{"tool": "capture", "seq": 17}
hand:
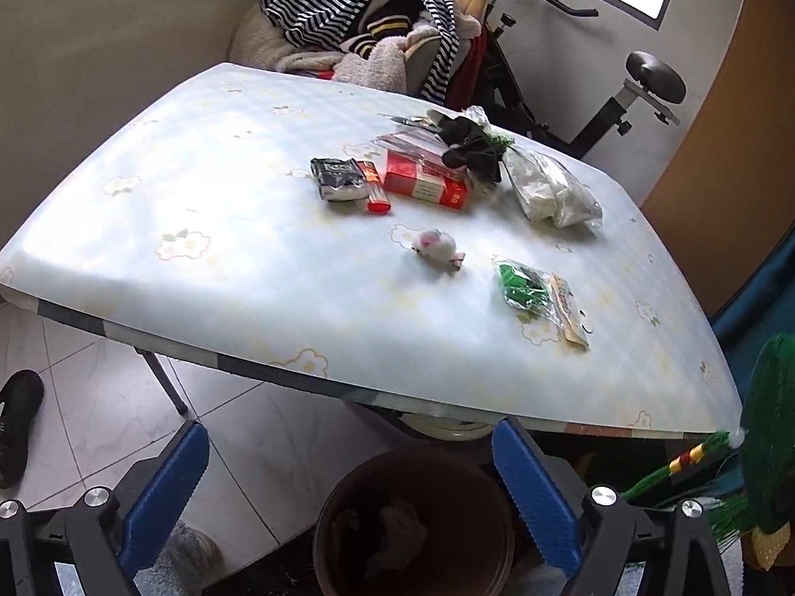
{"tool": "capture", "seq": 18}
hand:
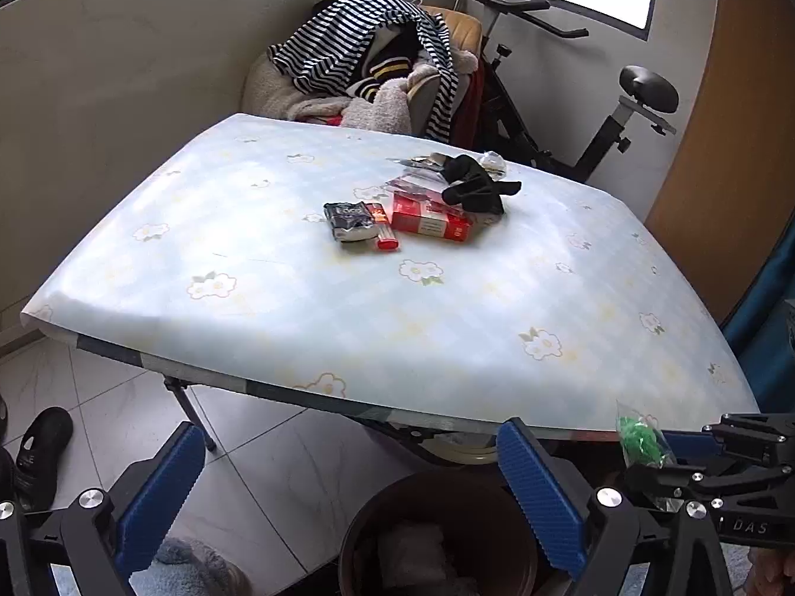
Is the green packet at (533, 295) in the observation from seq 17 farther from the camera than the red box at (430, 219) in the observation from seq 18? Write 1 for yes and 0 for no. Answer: 0
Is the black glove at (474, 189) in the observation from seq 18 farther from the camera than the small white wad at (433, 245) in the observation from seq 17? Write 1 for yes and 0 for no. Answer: 1
